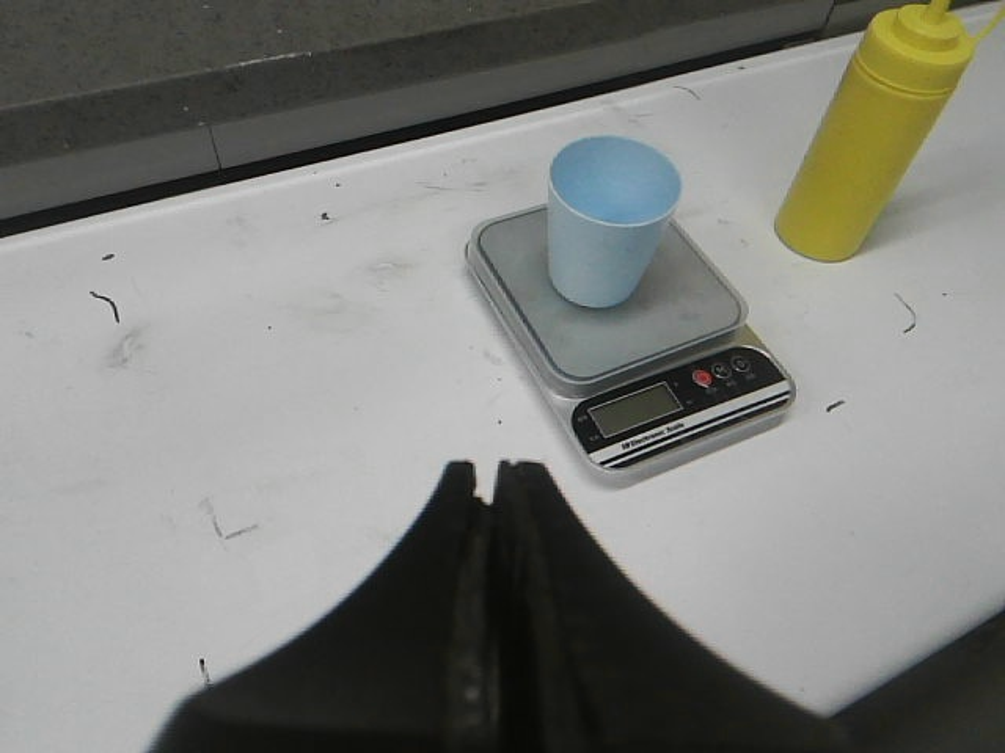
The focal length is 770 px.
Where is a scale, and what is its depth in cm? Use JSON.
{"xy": [654, 380], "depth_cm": 46.6}
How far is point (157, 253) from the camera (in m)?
0.53
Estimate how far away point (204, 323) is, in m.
0.50
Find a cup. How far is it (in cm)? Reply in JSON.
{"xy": [613, 184], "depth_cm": 46.3}
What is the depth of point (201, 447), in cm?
44.2
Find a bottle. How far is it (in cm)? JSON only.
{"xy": [913, 55], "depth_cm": 44.7}
